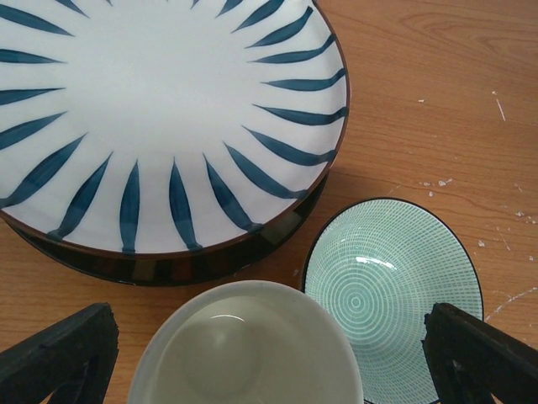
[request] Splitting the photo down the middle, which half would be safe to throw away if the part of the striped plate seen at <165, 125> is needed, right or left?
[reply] right
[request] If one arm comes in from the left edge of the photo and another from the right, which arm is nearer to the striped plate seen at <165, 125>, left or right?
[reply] left
